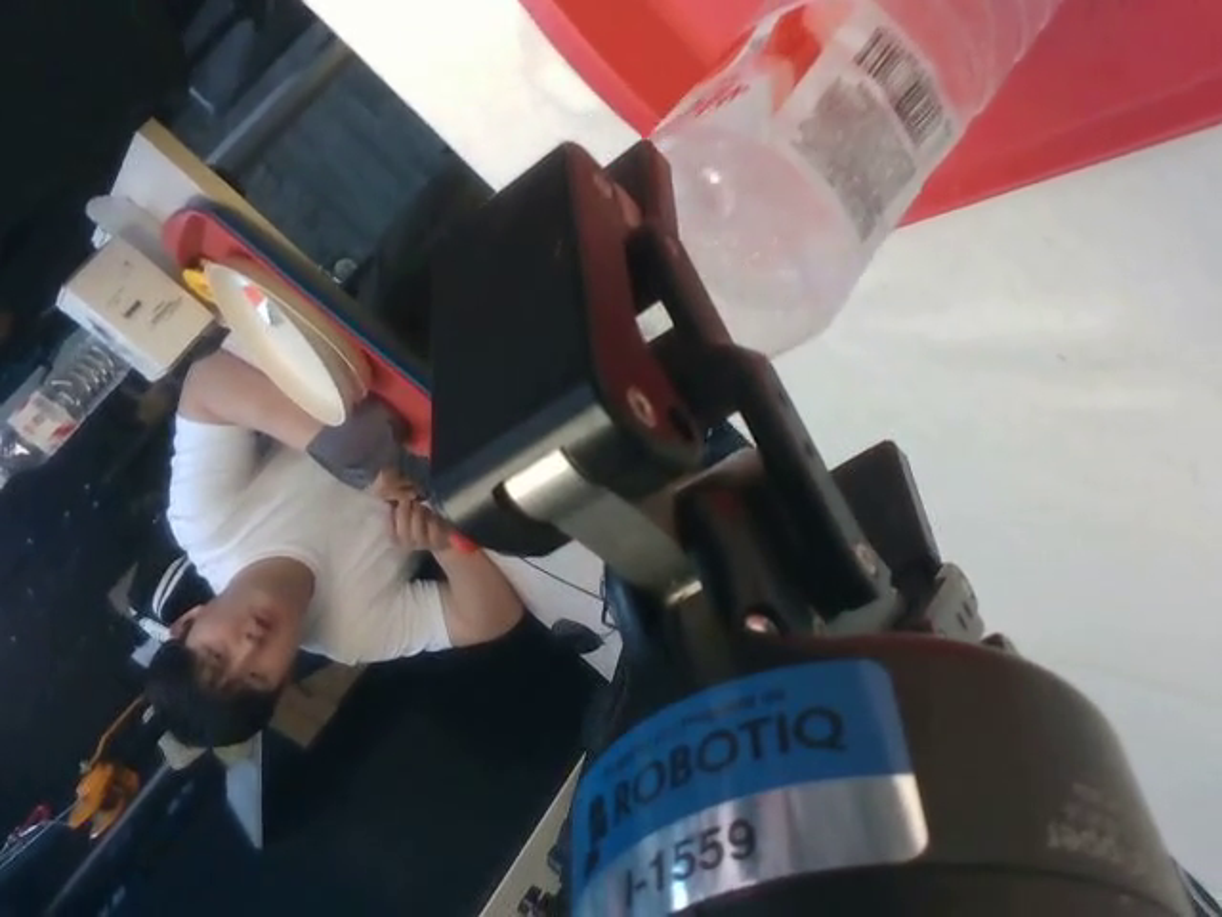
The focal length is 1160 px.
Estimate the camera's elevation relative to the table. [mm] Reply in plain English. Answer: It's 314 mm up.
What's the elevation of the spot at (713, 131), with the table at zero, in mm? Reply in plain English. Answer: It's 160 mm up.
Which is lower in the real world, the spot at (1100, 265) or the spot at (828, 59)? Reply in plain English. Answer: It's the spot at (1100, 265).
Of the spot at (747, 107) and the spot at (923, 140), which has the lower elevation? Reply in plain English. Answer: The spot at (923, 140) is lower.
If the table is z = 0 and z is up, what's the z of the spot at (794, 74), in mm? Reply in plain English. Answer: Its height is 135 mm.
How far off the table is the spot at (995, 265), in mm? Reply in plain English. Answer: Its height is 0 mm.
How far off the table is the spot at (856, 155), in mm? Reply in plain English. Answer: Its height is 141 mm.
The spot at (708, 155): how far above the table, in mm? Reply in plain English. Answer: It's 166 mm up.
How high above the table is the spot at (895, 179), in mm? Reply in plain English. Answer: Its height is 134 mm.
